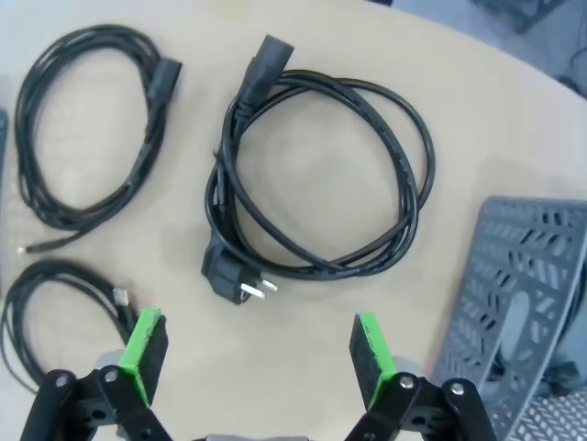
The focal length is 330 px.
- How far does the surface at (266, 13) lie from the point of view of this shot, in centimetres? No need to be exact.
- 22 cm.
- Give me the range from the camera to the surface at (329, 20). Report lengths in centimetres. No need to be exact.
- 22 cm.
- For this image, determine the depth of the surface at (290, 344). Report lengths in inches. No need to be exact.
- 10 in.
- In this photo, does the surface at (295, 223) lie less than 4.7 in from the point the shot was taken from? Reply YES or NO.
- NO.
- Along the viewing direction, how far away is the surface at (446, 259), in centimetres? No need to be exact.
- 25 cm.
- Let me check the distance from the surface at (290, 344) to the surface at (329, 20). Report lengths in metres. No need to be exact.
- 0.26 m.
